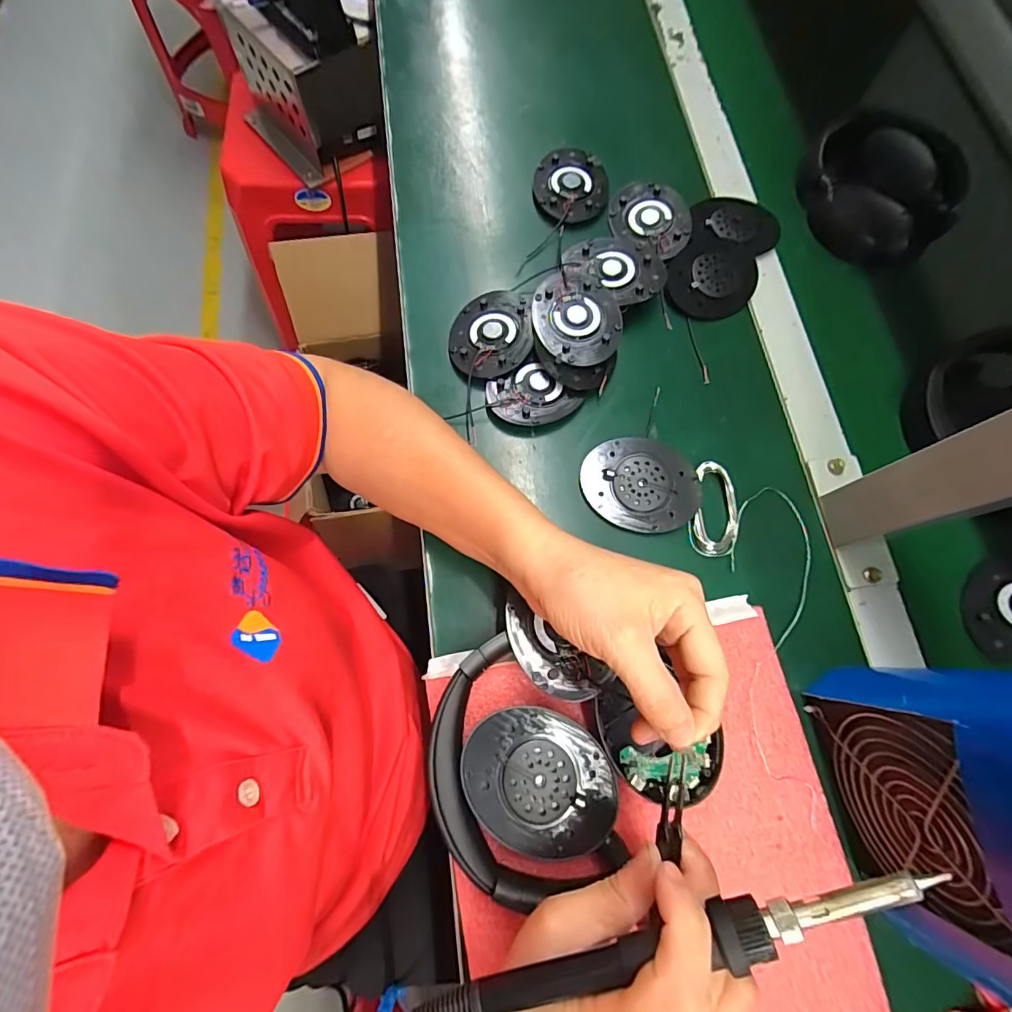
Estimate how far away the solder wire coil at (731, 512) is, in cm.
35.0
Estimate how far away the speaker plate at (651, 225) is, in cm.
42.2
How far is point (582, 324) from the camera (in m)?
0.375
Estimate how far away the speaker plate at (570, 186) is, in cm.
43.2
